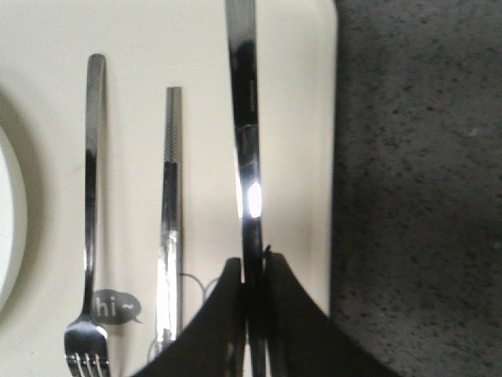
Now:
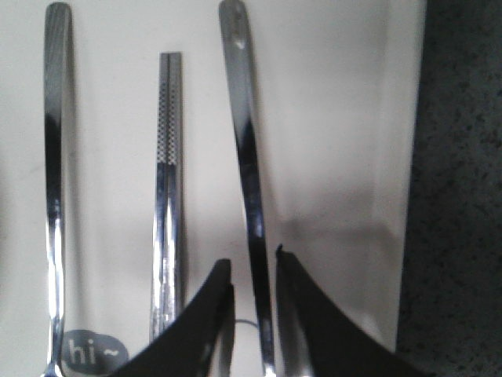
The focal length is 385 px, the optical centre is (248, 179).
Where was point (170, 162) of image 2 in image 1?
[173, 161]
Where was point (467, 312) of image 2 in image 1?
[381, 263]
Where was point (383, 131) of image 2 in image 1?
[319, 138]
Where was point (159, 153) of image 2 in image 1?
[165, 155]
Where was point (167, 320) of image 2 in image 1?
[170, 278]
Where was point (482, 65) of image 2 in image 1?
[383, 93]
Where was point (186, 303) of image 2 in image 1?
[184, 265]
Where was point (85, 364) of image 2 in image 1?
[108, 316]
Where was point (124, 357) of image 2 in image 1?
[137, 310]
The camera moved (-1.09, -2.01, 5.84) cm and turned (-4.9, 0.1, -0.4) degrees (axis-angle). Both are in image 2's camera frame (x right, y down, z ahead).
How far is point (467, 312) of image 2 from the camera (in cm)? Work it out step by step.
Match in image 1: (381, 263)
Lens distortion: small
With the camera's turn undone = (381, 263) rotated by (4.9, -0.1, 0.4) degrees = (378, 230)
Shift in x = 378 - 467 = -89 px
Pixels from centre = 378 - 248 = 130 px
Depth = (focal length * move right - pixels from centre * move ahead) / shift = (385 * (-1.09) - 130 * 5.84) / (-89) = (-419.65 - 759.2) / (-89) = -1178.85 / (-89) = 13.2 cm
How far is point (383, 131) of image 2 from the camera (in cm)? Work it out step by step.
Match in image 1: (319, 138)
Lens distortion: small
With the camera's turn undone = (319, 138) rotated by (4.9, -0.1, 0.4) degrees = (320, 105)
Shift in x = 320 - 383 = -63 px
Pixels from centre = 320 - 248 = 72 px
Depth = (focal length * move right - pixels from centre * move ahead) / shift = (385 * (-1.09) - 72 * 5.84) / (-63) = (-419.65 - 420.48) / (-63) = -840.13 / (-63) = 13.3 cm
